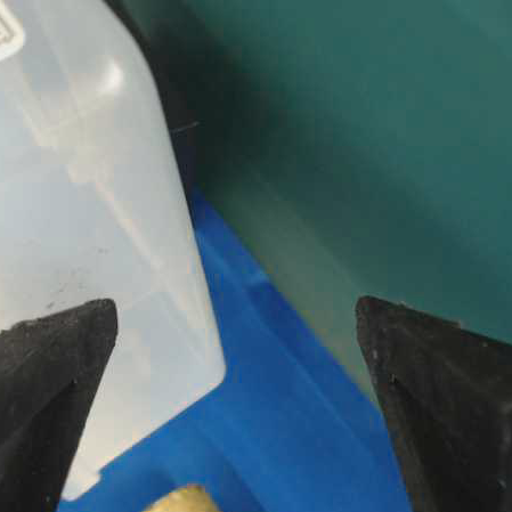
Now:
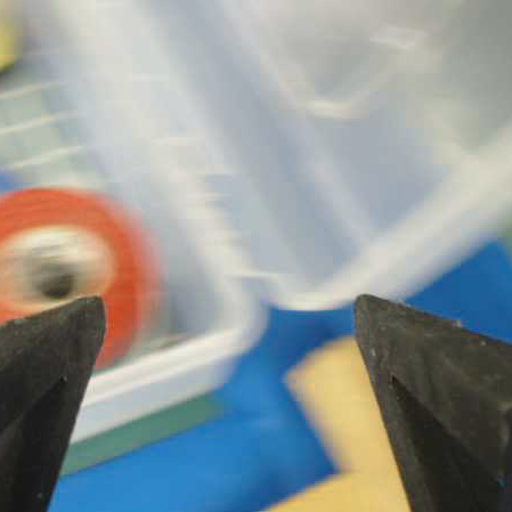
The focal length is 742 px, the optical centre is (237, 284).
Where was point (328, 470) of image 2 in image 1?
out of view
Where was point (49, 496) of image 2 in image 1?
on the gripper
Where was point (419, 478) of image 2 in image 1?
on the gripper
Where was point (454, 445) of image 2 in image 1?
on the gripper
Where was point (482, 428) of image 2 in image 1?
on the gripper
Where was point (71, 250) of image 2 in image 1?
out of view
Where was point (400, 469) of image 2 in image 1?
on the gripper
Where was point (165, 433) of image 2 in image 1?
out of view
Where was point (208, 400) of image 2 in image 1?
out of view
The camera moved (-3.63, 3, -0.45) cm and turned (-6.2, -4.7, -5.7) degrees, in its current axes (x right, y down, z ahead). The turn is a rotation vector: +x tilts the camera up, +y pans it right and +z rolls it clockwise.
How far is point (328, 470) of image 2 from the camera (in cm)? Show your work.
In image 1: out of view, so can't triangulate
Depth by eye ≈ 33.3 cm
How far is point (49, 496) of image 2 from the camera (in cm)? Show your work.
In image 1: it moves with the camera, so can't triangulate
Depth by eye ≈ 12.6 cm
